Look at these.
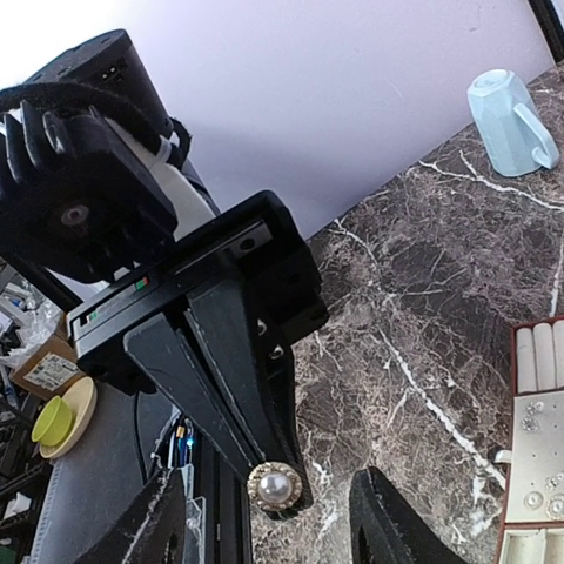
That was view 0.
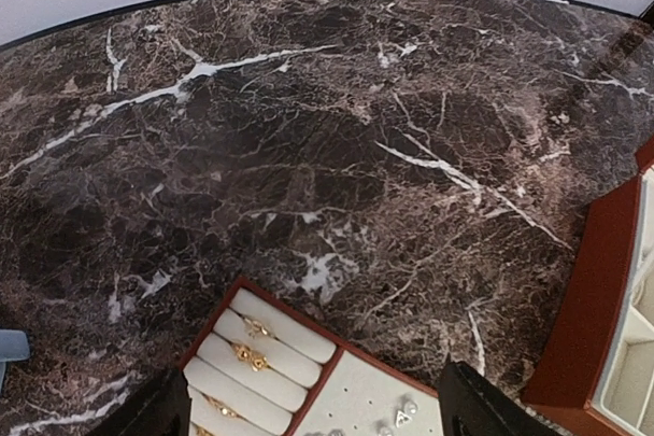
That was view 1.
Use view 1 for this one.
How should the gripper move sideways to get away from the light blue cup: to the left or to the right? right
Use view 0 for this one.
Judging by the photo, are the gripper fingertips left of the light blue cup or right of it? left
